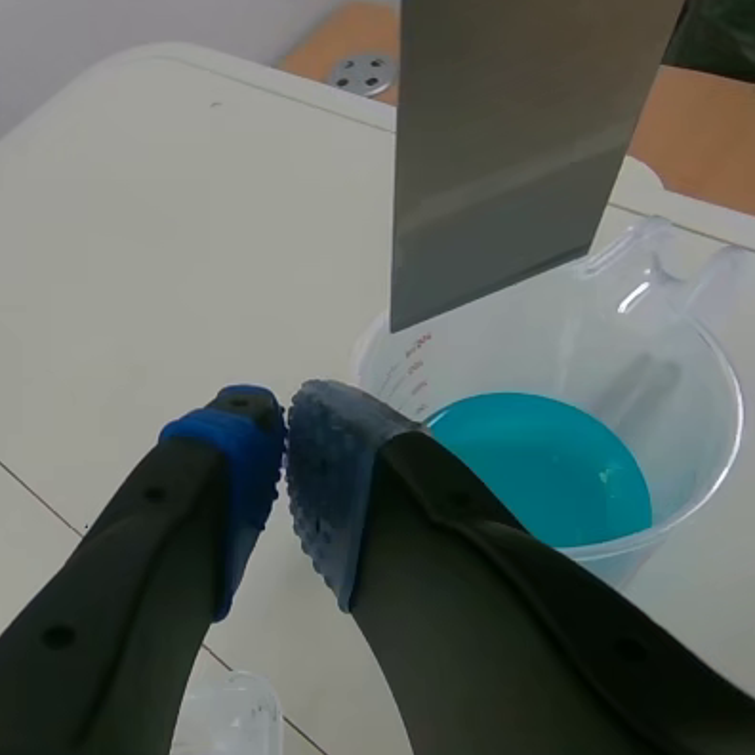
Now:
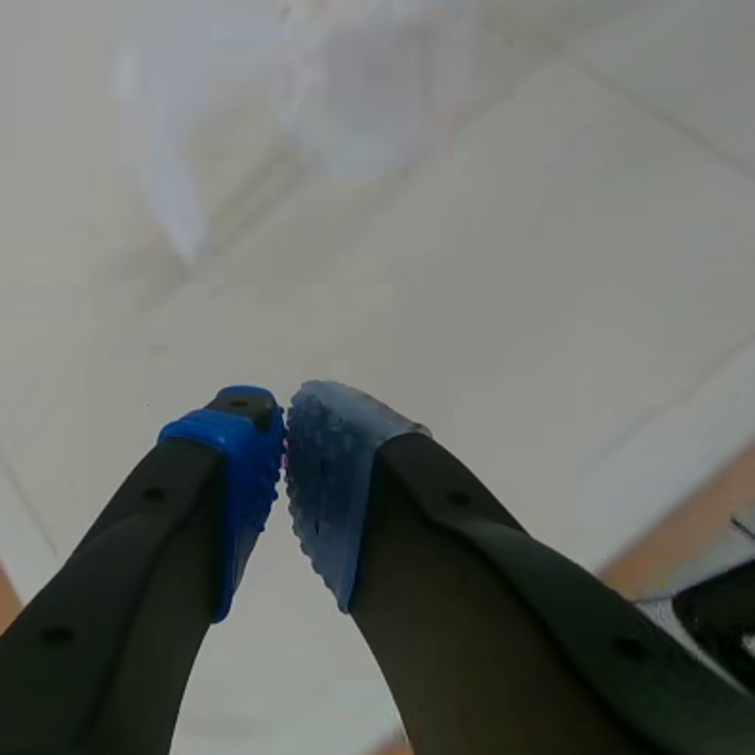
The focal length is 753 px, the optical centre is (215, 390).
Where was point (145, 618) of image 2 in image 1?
on the gripper
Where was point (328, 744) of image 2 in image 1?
out of view
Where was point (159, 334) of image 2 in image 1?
out of view
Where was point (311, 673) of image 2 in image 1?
out of view
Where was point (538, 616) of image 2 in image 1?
on the gripper
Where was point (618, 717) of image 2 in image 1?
on the gripper
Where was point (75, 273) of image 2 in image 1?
out of view
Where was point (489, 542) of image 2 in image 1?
on the gripper
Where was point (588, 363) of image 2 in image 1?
out of view
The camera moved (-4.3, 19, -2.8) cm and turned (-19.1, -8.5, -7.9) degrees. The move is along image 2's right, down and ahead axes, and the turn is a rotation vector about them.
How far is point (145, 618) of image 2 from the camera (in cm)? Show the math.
In image 1: it moves with the camera, so can't triangulate
Depth by eye ≈ 7.5 cm
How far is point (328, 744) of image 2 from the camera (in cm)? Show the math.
In image 1: out of view, so can't triangulate
Depth by eye ≈ 22.0 cm
